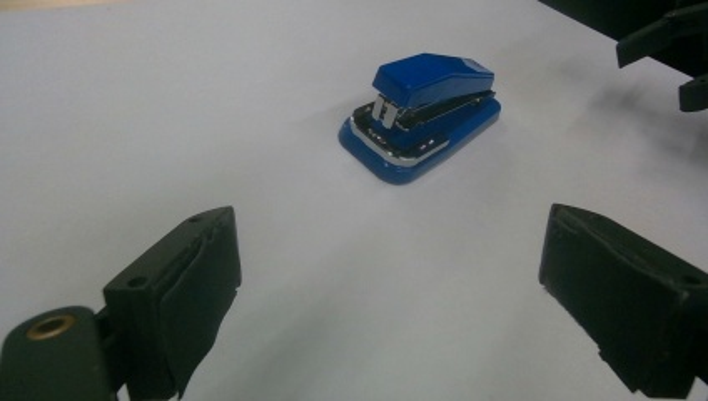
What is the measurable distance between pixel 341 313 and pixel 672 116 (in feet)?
1.338

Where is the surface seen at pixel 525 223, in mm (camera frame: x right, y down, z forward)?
(104, 14, 220)

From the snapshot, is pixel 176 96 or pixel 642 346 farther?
pixel 176 96

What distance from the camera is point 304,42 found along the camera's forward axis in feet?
0.977

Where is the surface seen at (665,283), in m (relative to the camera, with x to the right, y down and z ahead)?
(0.053, 0.014, 0.061)

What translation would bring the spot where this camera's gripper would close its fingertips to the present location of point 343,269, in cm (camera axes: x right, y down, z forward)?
(-1.5, 2.6, 6.1)

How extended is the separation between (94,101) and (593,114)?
38.8 centimetres

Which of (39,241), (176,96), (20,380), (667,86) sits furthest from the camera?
(667,86)

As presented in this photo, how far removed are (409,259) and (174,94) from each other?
0.576ft

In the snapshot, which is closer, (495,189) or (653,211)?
(495,189)

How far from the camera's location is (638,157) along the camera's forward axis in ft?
0.978

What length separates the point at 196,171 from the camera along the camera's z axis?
0.192m

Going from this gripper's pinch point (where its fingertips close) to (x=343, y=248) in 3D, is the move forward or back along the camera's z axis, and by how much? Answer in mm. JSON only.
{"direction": "forward", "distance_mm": 68}

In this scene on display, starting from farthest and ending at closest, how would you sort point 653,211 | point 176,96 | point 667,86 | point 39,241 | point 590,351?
point 667,86
point 653,211
point 176,96
point 590,351
point 39,241

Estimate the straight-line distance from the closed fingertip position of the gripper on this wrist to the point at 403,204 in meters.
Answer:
0.097

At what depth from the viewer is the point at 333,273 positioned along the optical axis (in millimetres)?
172

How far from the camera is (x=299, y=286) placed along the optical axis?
164 mm

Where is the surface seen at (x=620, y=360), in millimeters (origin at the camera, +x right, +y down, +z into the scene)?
(52, 31, 70)

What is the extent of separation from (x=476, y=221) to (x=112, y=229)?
187mm

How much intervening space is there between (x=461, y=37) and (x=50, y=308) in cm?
38.6

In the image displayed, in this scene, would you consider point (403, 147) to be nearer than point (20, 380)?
No

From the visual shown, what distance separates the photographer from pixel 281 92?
25.0 cm

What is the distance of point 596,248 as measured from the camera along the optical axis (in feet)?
0.246

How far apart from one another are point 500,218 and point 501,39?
26.1 cm

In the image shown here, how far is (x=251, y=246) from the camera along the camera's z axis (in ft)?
0.563

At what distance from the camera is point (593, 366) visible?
0.558 feet

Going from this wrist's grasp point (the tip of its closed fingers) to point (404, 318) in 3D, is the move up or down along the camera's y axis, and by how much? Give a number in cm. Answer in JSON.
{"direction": "down", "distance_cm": 4.6}
